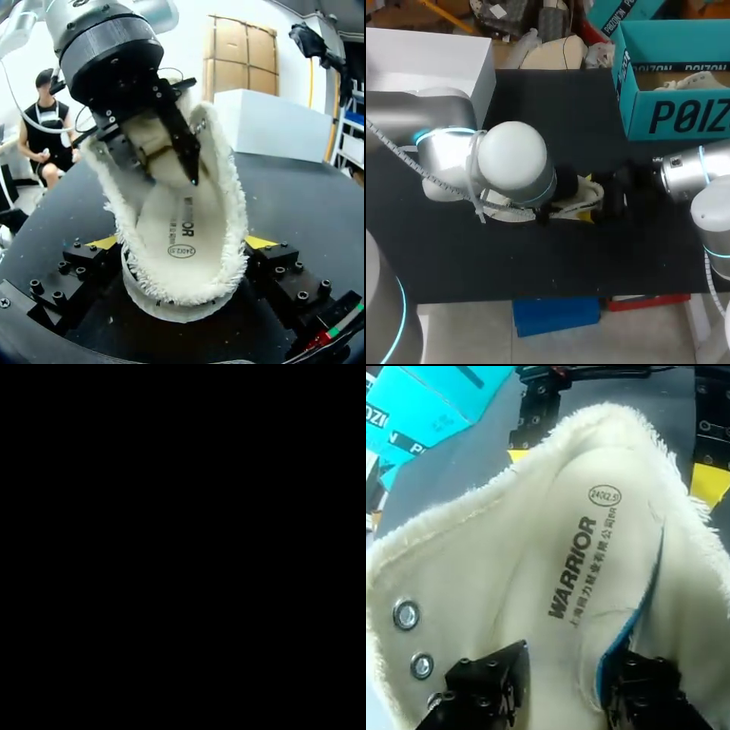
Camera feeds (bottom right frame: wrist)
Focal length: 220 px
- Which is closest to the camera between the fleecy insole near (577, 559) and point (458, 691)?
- Point (458, 691), I think.
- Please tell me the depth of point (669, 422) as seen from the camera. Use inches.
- It's roughly 5in from the lens.
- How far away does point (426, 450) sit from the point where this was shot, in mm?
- Depth: 316mm.
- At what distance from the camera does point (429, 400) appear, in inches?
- 8in, roughly.
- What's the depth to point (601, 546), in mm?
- Approximately 101mm.
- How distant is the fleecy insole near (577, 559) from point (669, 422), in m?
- Around 0.12m, point to point.
